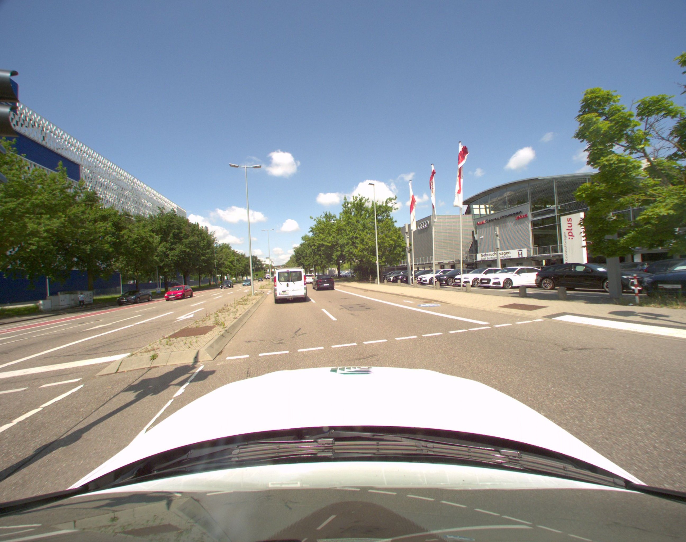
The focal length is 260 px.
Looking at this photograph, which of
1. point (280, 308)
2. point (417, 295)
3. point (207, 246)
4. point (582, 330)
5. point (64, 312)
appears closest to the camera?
point (582, 330)

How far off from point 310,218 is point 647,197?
33066 mm

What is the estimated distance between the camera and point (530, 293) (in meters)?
12.1

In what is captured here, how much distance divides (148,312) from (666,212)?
23.0 m

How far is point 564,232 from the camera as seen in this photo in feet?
53.5

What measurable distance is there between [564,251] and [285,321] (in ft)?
58.6

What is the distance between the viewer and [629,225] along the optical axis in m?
7.92

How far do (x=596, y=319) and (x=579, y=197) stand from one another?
176 inches

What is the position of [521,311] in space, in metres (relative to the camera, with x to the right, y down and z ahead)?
(5.52, 1.33, 8.17)

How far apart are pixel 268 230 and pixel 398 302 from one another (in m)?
41.2

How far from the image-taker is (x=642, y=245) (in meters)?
8.11

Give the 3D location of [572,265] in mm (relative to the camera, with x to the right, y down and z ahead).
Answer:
(11700, -184, 13354)

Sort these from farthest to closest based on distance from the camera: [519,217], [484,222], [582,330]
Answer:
1. [484,222]
2. [519,217]
3. [582,330]

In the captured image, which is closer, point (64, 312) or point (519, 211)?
point (64, 312)

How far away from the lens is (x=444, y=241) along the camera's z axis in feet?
168

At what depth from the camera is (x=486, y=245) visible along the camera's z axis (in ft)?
123

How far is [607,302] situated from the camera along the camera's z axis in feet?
27.3

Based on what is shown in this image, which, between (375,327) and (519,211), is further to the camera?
(519,211)

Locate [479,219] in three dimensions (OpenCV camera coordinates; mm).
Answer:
(19812, -7369, 38456)

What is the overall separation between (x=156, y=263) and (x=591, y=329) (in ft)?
164

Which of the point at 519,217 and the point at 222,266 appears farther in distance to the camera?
the point at 222,266

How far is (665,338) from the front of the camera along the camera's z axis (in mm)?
4796

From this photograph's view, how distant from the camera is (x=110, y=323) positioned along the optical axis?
1205cm
